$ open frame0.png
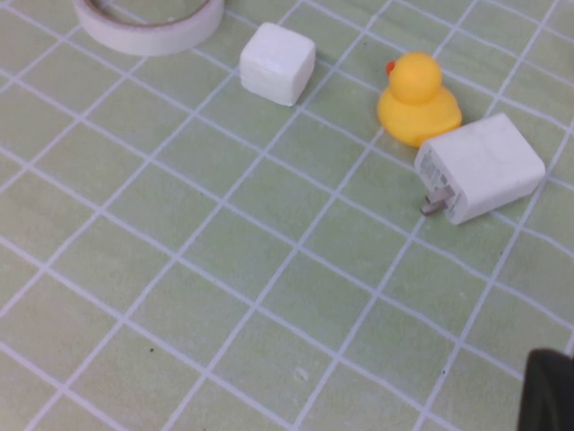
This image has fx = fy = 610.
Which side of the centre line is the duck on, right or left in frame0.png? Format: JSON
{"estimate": "right"}

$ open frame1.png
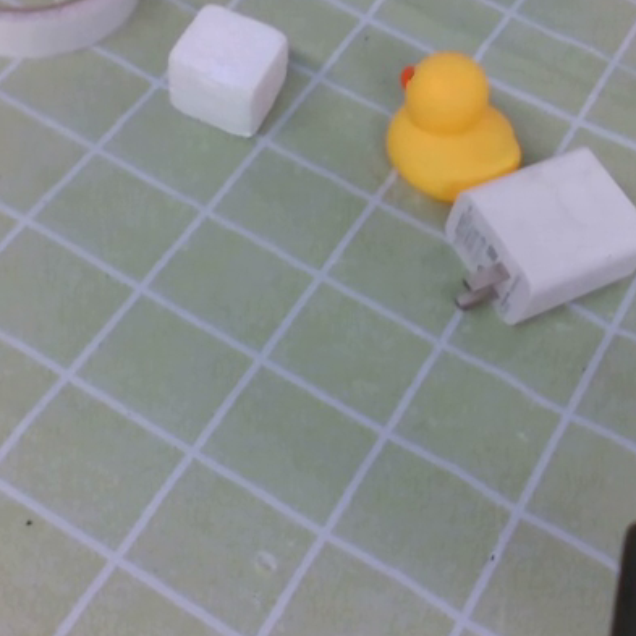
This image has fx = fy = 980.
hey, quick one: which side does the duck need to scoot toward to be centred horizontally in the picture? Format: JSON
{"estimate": "left"}

